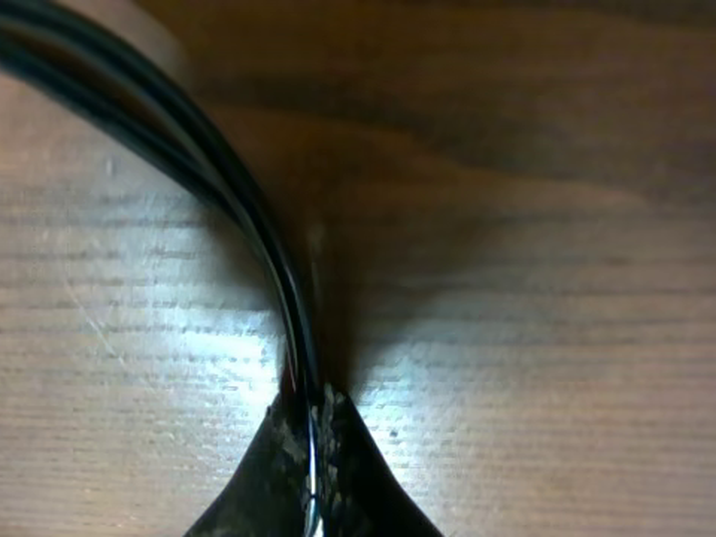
Is it point <303, 275> or point <495, 503> that's farther from the camera?
point <495, 503>
What is the depth value of point <712, 404>?
9.8 centimetres
Find the distance between point <61, 473> and the camera.
10.8 centimetres
I need to know which is nearer the camera, point <376, 437> or point <618, 63>.
point <618, 63>
Checking: how far is point <288, 470> from my camera right now?
6.9 centimetres
Tell me the distance between point <61, 473> and point <376, 437>.
7.5 centimetres
